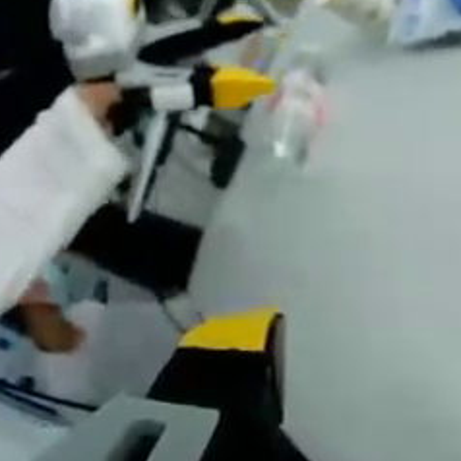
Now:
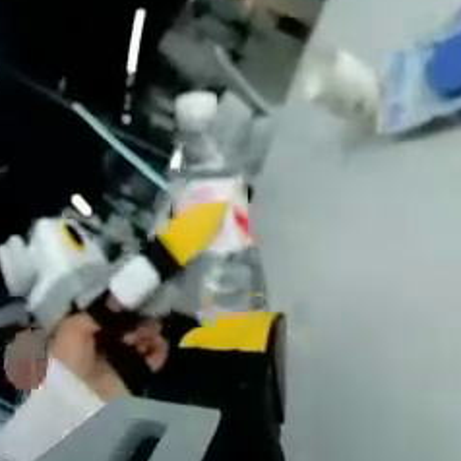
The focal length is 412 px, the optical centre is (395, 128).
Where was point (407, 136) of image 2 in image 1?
[421, 47]
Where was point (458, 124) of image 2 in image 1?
out of view
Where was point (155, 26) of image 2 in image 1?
out of view
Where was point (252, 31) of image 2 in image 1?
out of view
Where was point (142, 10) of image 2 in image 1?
out of view
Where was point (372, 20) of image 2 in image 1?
out of view
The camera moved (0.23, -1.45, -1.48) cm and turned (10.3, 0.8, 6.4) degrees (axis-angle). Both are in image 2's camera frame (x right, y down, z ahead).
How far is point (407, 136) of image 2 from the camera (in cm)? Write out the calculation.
Match in image 1: (421, 47)
Lens distortion: small
With the camera's turn undone = (421, 47) rotated by (-10.3, -0.8, -6.4) degrees = (410, 120)
Parallax in y = 120 - 136 = -16 px
Pixels from centre = 120 - 128 = -8 px
Depth = (focal length * move down - pixels from centre * move ahead) / parallax = (412 * (-1.45) - (-8) * (-1.48)) / (-16) = (-597.4 - 11.84) / (-16) = -609.24 / (-16) = 38.1 cm
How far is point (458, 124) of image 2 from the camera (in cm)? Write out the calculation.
Match in image 1: out of view, so can't triangulate
Estimated depth: about 33.5 cm
